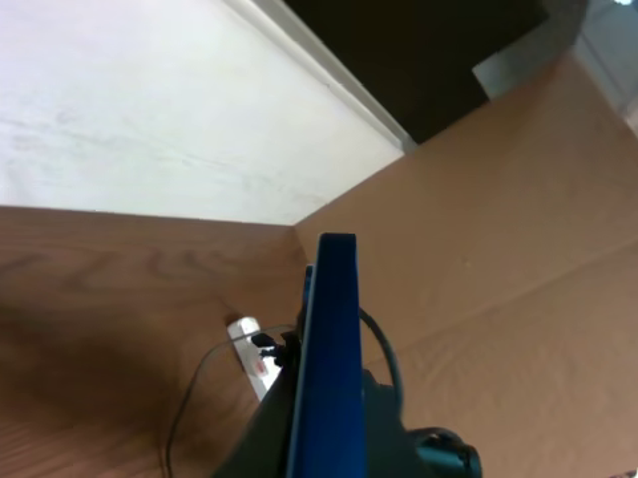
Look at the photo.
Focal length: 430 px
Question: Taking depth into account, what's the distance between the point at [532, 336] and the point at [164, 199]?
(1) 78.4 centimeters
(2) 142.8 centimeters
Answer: 1

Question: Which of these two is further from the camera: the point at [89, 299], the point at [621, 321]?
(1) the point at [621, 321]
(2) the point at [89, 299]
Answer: 1

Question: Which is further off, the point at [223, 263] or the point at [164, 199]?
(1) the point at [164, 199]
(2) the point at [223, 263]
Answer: 2

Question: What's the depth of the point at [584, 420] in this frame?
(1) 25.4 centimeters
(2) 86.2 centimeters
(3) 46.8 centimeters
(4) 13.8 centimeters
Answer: 2

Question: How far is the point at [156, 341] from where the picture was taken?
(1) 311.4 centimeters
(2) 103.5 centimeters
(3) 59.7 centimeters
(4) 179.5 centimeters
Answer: 3

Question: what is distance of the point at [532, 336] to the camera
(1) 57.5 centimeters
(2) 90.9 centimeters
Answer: 2

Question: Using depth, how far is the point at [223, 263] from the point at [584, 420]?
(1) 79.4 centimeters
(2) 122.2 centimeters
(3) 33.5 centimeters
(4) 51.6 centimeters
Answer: 1

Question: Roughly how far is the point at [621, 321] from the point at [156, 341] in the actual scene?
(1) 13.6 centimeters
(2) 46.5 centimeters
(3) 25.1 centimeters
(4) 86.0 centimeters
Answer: 4

